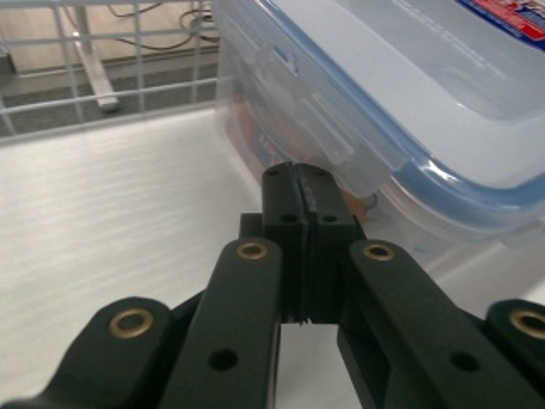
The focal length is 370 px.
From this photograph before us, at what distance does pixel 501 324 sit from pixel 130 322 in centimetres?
6.1

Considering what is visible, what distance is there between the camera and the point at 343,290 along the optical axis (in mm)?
80

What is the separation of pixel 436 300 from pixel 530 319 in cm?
1.4

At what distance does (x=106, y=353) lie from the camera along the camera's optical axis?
0.06 meters

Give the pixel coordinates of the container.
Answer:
(419, 94)

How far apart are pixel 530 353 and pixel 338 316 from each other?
0.121 feet

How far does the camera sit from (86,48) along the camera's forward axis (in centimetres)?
140.6

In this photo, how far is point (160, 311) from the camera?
0.06 m

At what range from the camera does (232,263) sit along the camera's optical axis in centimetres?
7.3

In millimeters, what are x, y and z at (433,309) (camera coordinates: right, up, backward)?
(26, -17, -61)

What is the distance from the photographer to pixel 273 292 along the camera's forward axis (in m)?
0.07

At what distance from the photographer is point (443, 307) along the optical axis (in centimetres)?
6.1

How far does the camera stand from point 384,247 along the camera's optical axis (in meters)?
0.07

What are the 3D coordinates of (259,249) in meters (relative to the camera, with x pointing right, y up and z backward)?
(-0.003, -0.009, -0.077)
